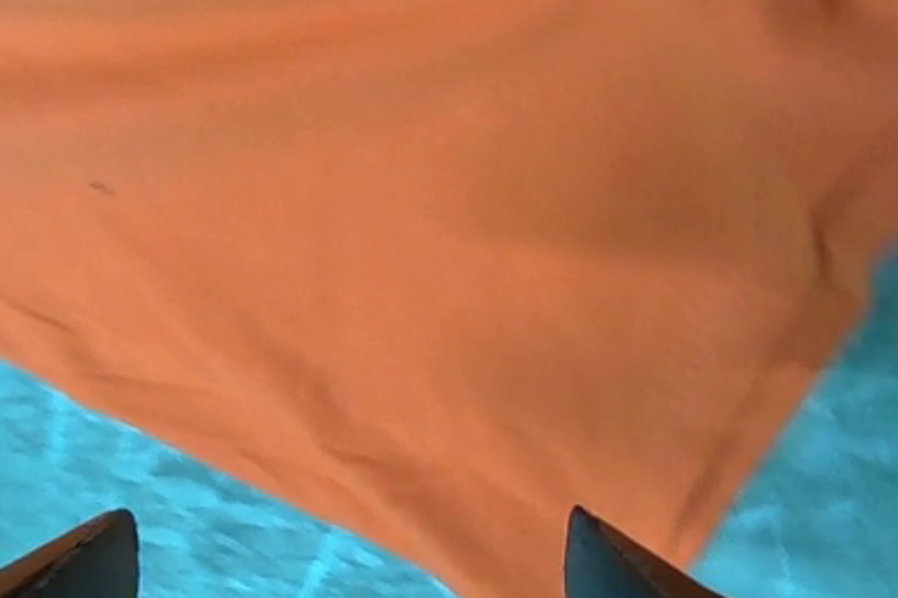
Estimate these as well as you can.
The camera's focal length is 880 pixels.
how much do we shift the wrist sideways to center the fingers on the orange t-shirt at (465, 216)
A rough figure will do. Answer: right: 23 mm
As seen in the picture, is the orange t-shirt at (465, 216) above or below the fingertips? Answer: above
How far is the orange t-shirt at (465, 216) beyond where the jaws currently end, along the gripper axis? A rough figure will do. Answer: 69 mm
